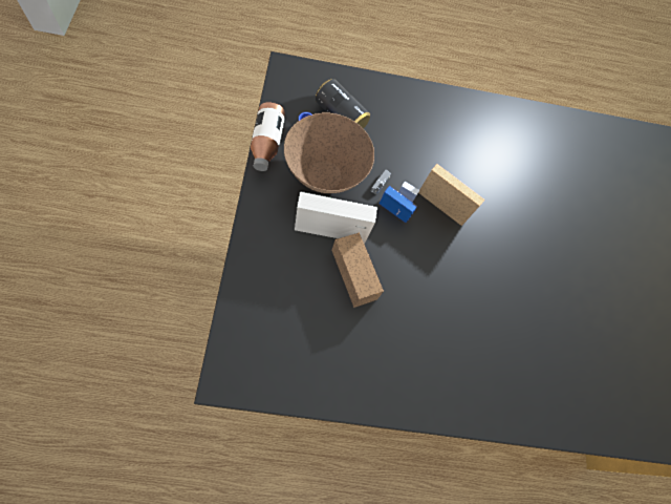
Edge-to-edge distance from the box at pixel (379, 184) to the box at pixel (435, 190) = 7 centimetres
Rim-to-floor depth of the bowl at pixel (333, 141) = 10 centimetres
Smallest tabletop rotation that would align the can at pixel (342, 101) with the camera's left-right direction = 48°
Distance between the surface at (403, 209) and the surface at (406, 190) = 4 centimetres
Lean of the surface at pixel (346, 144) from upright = 31°
